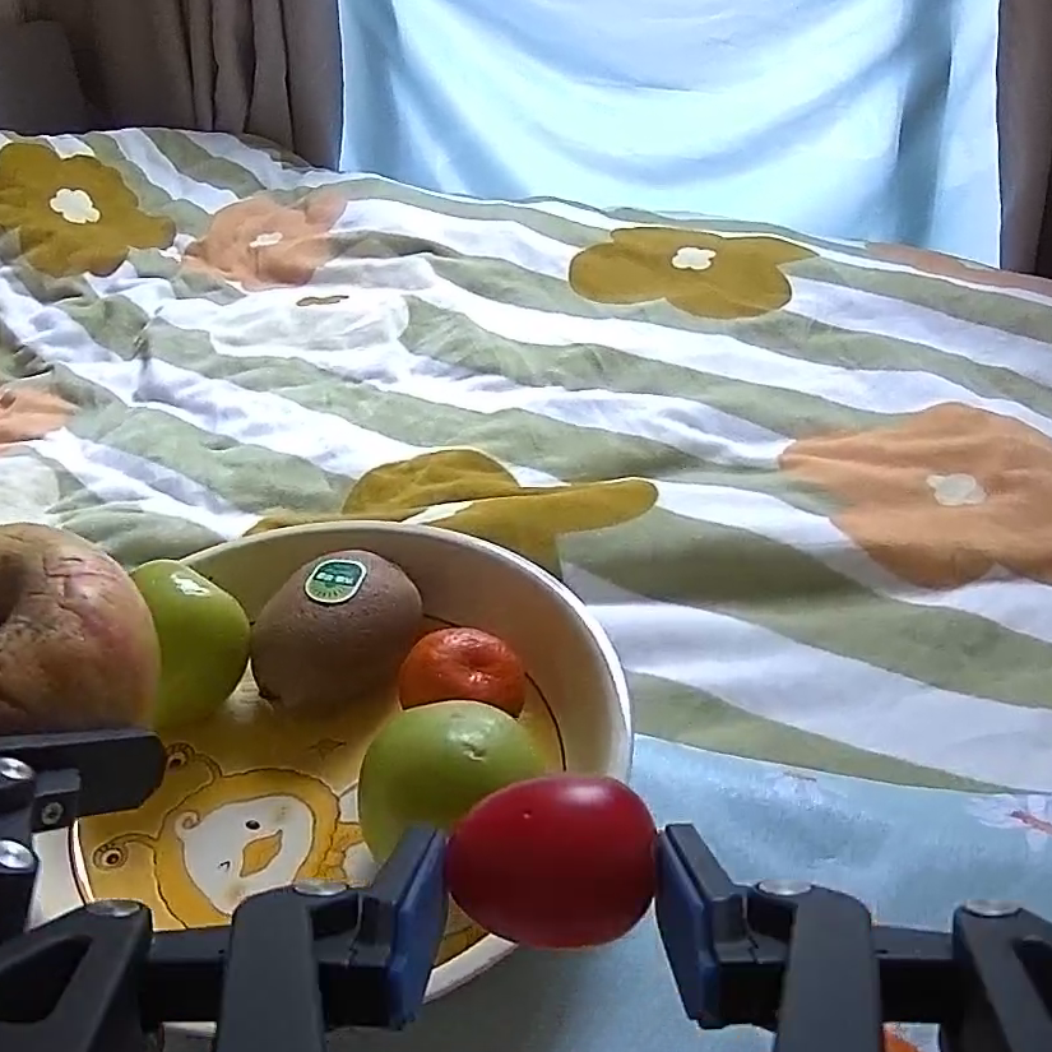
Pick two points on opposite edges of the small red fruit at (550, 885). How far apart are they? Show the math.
Actual size ≈ 2.6 cm
Endpoints: (550, 775), (550, 949)
Size in the image = 949 - 775 = 174 px
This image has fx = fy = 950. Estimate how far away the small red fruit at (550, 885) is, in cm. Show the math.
Depth = focal length × actual size / size in the image = 950 × 2.6 / 174 = 14.2 cm
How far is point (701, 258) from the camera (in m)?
1.040
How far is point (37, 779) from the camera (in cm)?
16.0
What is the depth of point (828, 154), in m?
1.318
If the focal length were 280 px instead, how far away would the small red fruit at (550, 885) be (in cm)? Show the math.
Depth = focal length × actual size / size in the image = 280 × 2.6 / 174 = 4.2 cm
